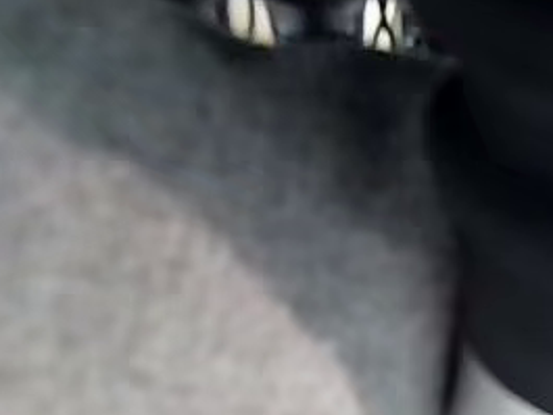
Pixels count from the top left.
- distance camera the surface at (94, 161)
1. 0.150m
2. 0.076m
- 2. 0.076m
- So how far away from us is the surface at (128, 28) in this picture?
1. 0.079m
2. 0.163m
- 1. 0.079m
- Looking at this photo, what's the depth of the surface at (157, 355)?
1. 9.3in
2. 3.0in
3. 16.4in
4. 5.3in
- 2. 3.0in
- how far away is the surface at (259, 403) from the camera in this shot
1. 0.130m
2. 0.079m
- 2. 0.079m
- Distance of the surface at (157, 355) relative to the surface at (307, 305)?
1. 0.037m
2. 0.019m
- 2. 0.019m
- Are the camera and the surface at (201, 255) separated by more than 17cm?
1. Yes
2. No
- 2. No
